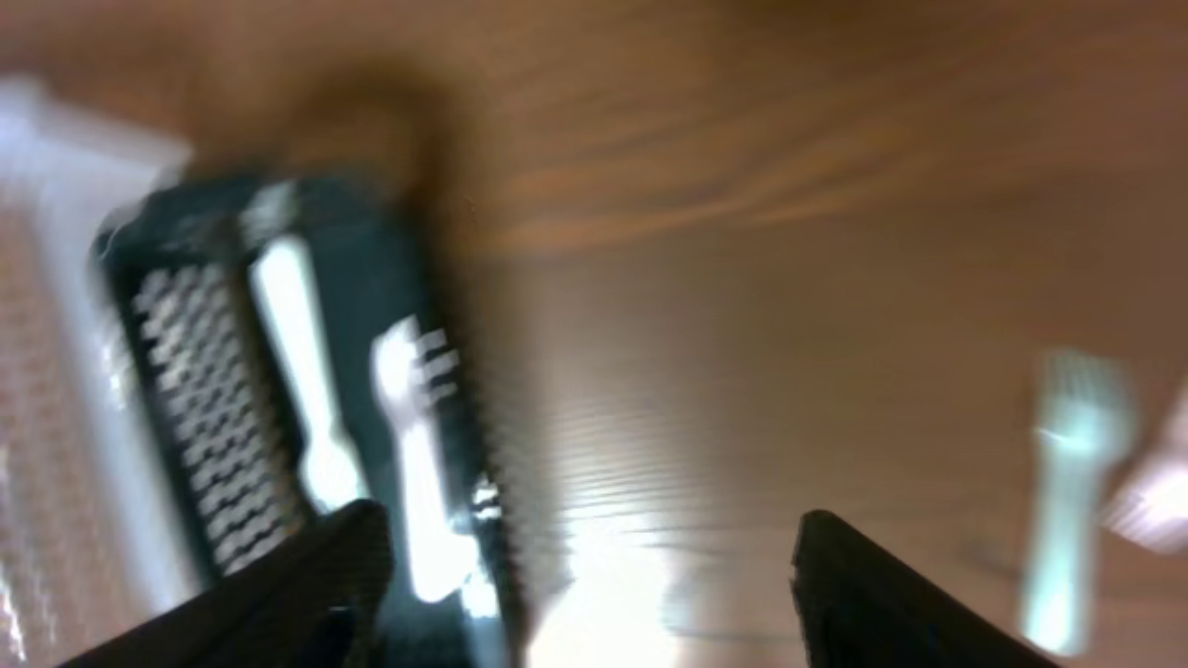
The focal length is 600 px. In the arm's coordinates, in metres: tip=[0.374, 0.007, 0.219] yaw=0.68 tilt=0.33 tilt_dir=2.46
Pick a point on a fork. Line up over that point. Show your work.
Fork: pixel (1086, 416)
Where the gripper would land: (621, 351)
Offset right in the image ≈ 0.237 m
Offset up in the image ≈ -0.030 m
Image right, in the arm's axes = (cos(yaw), sin(yaw)) = (cos(0.68), sin(0.68)) = (0.778, 0.629)
Image up, in the arm's axes = (-sin(yaw), cos(yaw)) = (-0.629, 0.778)
Move = offset right · image right + offset up · image up = 0.237 · (0.778, 0.629) + (-0.030) · (-0.629, 0.778) = (0.203, 0.126) m
Goal = tip + move = (0.374, 0.007) + (0.203, 0.126) = (0.577, 0.133) m
Distance to move = √(0.203² + 0.126²) = 0.239 m
Already lined up (within 0.02 m)? 0.239 ≥ 0.02, so no
